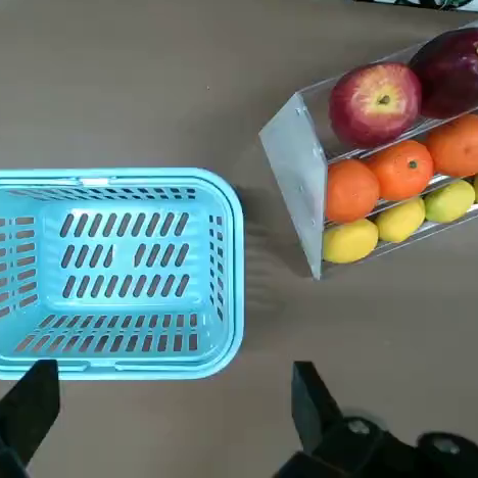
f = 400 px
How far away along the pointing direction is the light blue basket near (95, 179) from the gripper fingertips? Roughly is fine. Around 0.28 meters
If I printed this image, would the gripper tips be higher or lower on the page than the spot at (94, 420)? Higher
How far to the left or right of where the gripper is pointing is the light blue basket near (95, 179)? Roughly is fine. 0.11 meters to the left
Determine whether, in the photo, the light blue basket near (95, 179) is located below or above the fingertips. Above
